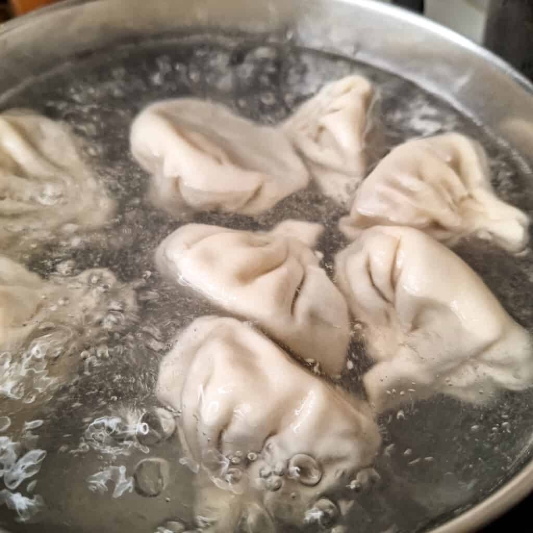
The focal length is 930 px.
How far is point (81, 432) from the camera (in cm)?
24.0
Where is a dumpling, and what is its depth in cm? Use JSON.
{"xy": [264, 283], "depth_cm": 26.0}
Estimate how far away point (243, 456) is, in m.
0.24
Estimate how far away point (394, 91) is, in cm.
34.8
